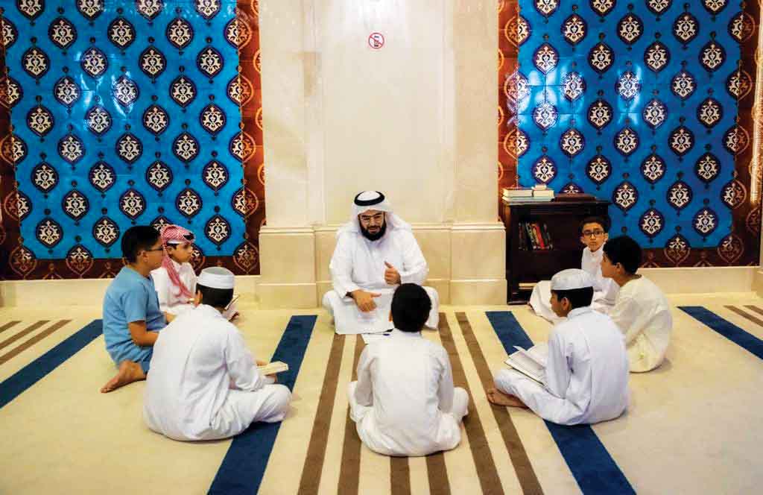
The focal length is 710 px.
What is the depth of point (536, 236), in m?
6.234
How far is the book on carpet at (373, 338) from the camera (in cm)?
529.7
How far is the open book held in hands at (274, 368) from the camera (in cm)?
408.8
